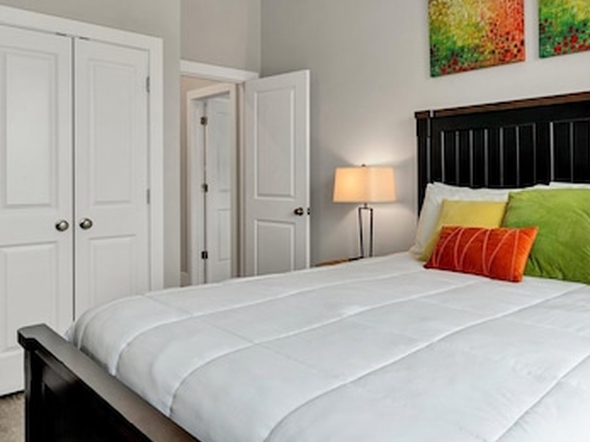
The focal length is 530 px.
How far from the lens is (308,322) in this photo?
1543 mm

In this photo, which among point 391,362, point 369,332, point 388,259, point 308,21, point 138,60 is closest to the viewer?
point 391,362

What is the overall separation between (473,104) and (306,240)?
65.1 inches

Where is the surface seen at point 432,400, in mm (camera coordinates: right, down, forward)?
(255, 326, 980)

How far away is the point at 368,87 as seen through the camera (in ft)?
12.5

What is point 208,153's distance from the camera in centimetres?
582

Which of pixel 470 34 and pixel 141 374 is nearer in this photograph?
pixel 141 374

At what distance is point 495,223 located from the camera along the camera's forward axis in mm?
2472

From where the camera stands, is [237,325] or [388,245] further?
[388,245]

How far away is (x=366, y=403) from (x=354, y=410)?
0.04m

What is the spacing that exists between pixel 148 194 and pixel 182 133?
93.4 inches

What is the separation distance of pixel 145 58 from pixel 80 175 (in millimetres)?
901

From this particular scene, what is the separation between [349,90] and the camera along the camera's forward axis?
3.96 m

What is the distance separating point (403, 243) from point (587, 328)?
7.28 feet

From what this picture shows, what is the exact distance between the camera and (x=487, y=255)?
2222 millimetres

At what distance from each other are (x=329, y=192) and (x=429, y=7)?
1.59 m

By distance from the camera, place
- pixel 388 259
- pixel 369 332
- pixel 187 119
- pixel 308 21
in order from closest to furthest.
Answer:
pixel 369 332, pixel 388 259, pixel 308 21, pixel 187 119

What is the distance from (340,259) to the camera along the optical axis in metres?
4.06

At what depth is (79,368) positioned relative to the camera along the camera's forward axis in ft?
4.79

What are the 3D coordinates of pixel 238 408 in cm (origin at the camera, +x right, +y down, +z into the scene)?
(-10, 36, 106)

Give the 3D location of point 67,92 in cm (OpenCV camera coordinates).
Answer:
(-135, -78, 328)

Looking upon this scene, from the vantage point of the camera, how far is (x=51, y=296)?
331 centimetres
